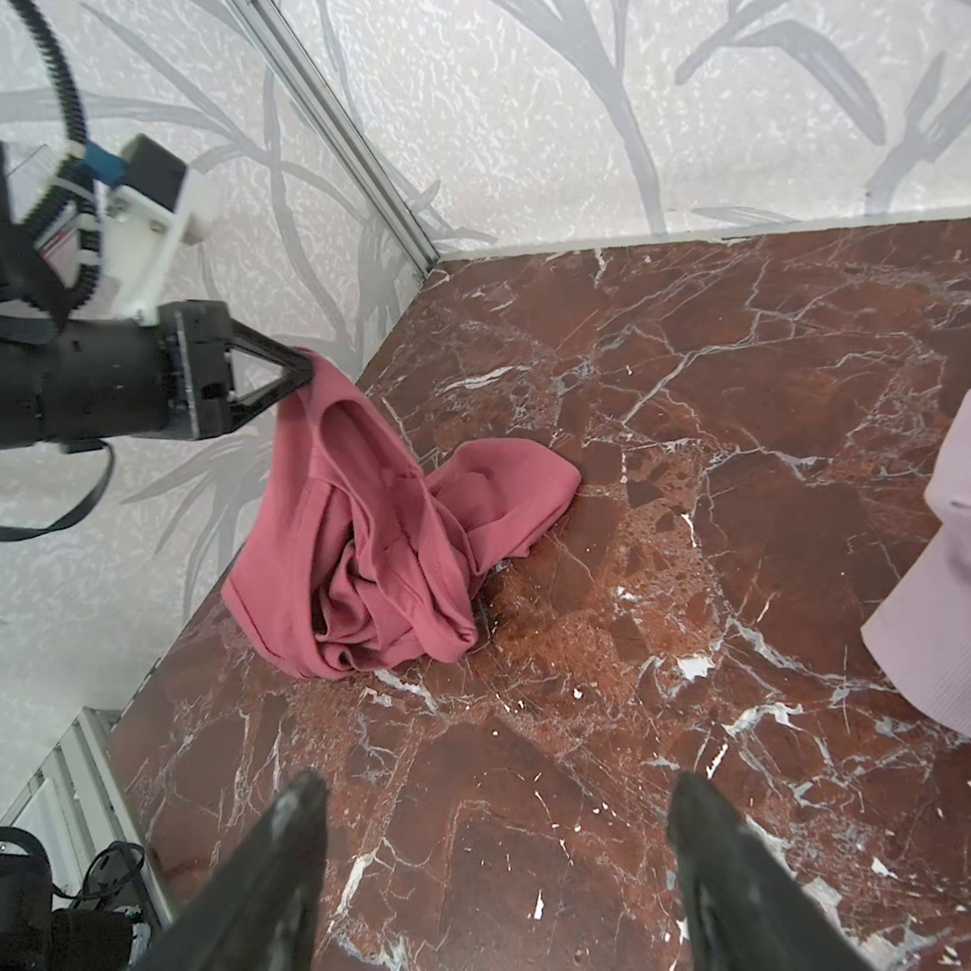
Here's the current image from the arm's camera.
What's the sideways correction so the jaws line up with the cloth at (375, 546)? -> Should be 0.081 meters left.
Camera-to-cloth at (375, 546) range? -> Its depth is about 0.415 meters.
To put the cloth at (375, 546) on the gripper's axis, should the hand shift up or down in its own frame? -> Move the gripper down.
